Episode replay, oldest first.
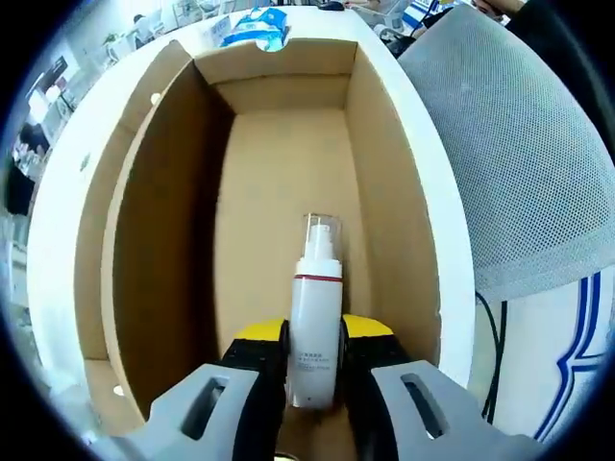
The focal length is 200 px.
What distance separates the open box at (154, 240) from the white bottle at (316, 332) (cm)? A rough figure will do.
11 cm
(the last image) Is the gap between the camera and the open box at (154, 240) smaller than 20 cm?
yes
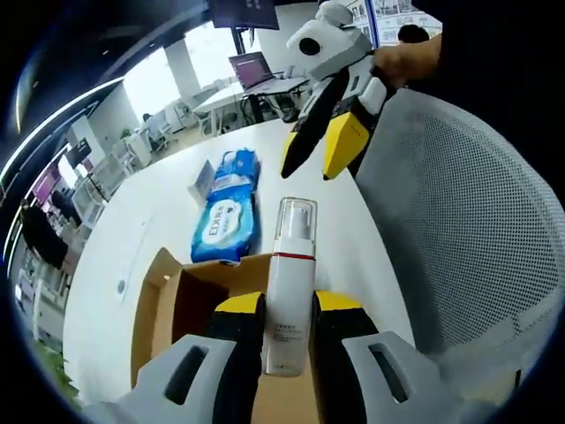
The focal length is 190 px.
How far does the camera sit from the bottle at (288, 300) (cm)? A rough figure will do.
10 cm
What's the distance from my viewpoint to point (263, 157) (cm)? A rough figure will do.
52 cm
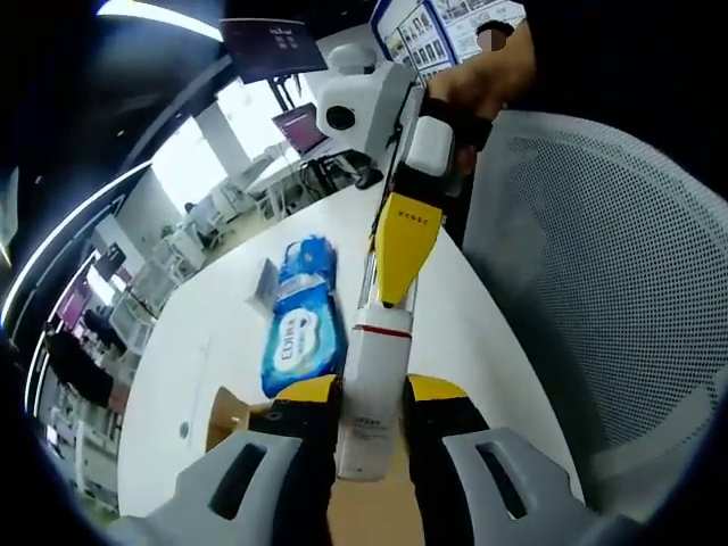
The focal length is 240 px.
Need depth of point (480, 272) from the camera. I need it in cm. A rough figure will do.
34 cm
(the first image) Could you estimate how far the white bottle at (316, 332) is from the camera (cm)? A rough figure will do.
10 cm
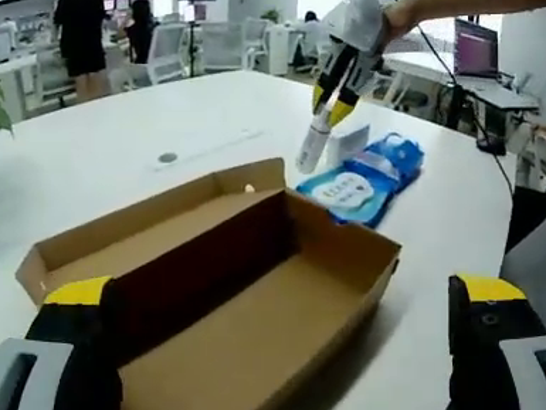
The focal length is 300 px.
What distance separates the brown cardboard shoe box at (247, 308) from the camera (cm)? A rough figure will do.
32 cm
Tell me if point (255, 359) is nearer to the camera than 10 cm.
no
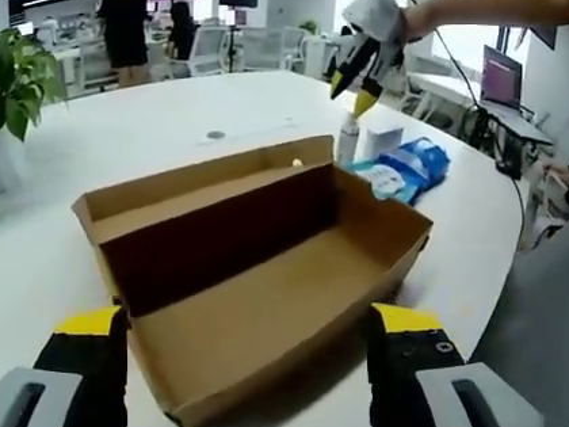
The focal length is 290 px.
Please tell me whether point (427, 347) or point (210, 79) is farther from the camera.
point (210, 79)
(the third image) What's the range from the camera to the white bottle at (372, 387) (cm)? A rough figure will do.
10 cm
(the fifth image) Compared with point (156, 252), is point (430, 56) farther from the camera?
yes
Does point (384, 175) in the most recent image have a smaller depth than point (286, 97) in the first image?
no
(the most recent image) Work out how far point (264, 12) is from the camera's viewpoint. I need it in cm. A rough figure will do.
553 cm
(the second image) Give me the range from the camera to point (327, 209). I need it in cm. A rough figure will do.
34 cm
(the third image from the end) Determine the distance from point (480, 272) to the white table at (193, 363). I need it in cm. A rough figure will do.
64 cm
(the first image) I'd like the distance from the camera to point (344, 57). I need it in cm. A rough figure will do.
13 cm
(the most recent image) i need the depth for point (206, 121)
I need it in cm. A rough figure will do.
65 cm
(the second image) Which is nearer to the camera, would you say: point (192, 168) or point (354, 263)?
point (354, 263)
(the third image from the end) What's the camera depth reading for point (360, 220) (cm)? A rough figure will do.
56 cm
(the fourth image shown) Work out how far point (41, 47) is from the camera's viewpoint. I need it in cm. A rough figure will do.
197 cm
